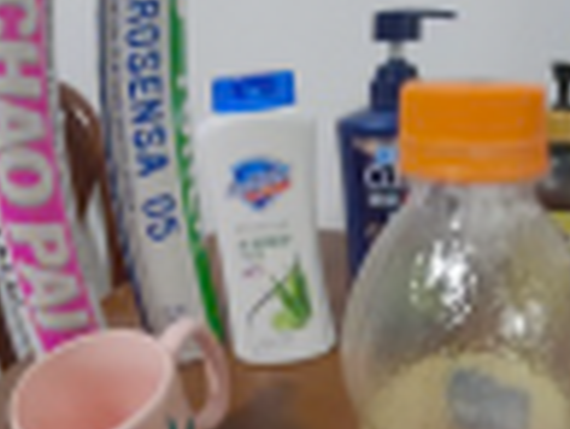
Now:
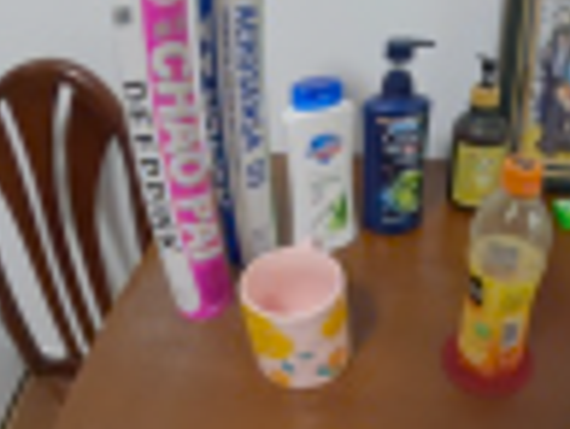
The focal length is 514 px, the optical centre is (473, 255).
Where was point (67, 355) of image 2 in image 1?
hidden
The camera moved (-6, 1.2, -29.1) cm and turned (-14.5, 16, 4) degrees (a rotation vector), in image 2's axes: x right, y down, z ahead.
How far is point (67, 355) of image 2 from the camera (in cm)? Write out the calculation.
Same point in image 1: hidden, so can't triangulate
Estimated depth ≈ 74.8 cm
